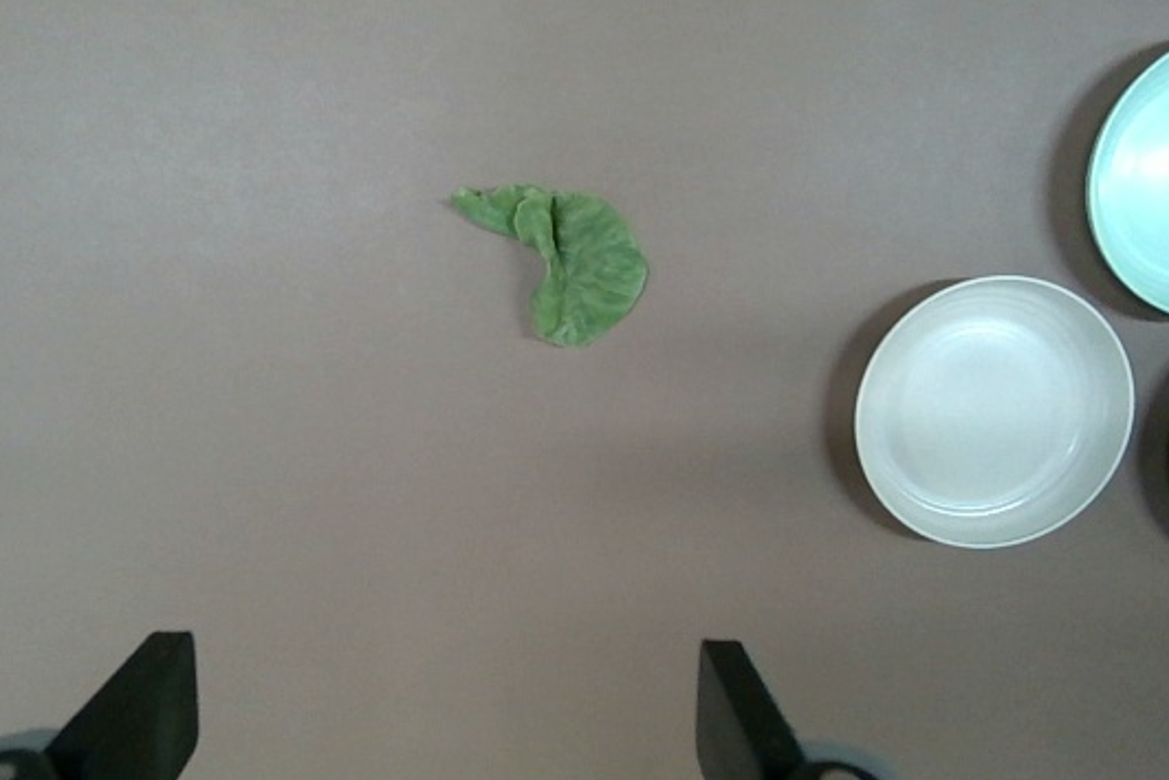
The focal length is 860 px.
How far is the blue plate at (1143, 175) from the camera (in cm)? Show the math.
Real size ≈ 15.3 cm
Edge pixels: (1143, 73), (1143, 298)
Size in pixels = 298 - 73 = 225 px
Distance from the camera = focal length · real size / size in pixels = 860 · 15.3 / 225 = 58.5 cm
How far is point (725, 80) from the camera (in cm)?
59.1
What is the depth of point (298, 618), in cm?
65.1
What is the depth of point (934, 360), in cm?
61.1
